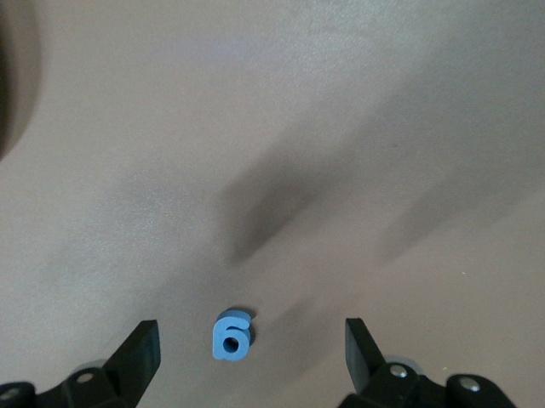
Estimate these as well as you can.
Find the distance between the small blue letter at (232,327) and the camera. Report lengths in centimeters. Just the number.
21.1
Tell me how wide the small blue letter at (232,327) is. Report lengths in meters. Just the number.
0.023
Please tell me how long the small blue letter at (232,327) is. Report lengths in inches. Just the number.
1.3
